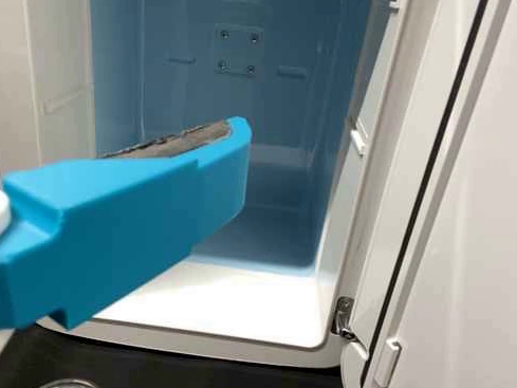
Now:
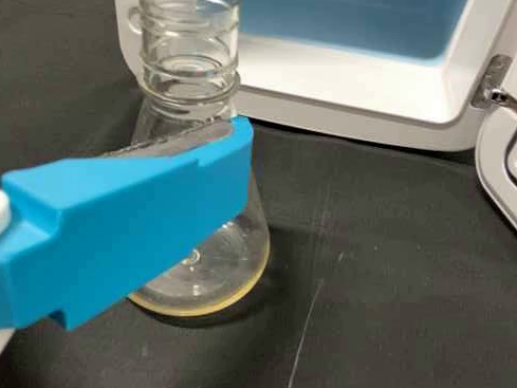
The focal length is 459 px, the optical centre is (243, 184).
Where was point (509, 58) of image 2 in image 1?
[351, 299]
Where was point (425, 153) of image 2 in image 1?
[303, 370]
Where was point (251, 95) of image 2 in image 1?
[142, 330]
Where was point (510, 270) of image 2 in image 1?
out of view
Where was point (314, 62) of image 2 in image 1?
[202, 284]
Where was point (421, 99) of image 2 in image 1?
[294, 320]
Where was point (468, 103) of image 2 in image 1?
[329, 331]
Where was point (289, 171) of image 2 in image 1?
out of view
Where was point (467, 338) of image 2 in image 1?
out of view
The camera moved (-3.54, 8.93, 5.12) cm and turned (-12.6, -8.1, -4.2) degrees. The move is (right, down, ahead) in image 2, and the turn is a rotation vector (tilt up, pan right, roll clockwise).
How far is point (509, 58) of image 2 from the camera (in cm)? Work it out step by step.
Match in image 1: (351, 299)
Lens distortion: small
With the camera's turn undone = (351, 299) rotated by (12.6, 8.1, 4.2) degrees = (412, 208)
Shift in y = 208 - 58 = 150 px
Pixels from centre = 208 - 184 = 24 px
Depth = (focal length · move down - pixels from centre · move ahead) / shift = (459 · 8.93 - 24 · 5.12) / 150 = (4098.87 - 122.88) / 150 = 3975.99 / 150 = 26.5 cm
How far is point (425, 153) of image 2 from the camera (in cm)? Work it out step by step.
Match in image 1: (303, 370)
Lens distortion: small
With the camera's turn undone = (303, 370) rotated by (12.6, 8.1, 4.2) degrees = (355, 270)
Shift in y = 270 - 153 = 117 px
Pixels from centre = 270 - 184 = 86 px
Depth = (focal length · move down - pixels from centre · move ahead) / shift = (459 · 8.93 - 86 · 5.12) / 117 = (4098.87 - 440.32) / 117 = 3658.55 / 117 = 31.3 cm
